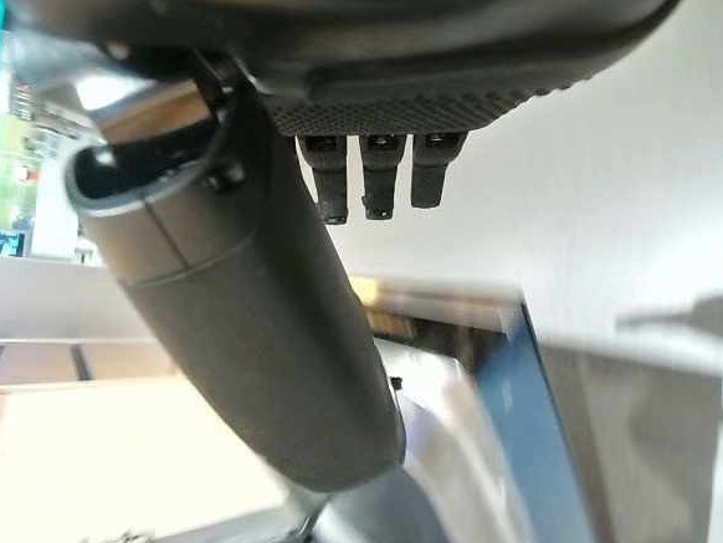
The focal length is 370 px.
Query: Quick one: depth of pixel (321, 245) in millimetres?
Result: 74
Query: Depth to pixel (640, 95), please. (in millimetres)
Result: 223
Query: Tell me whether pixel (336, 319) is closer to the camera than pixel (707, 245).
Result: Yes.
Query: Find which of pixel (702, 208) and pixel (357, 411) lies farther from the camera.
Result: pixel (702, 208)
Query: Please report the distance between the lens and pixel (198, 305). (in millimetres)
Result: 60
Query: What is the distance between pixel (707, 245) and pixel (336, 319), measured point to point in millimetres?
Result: 221
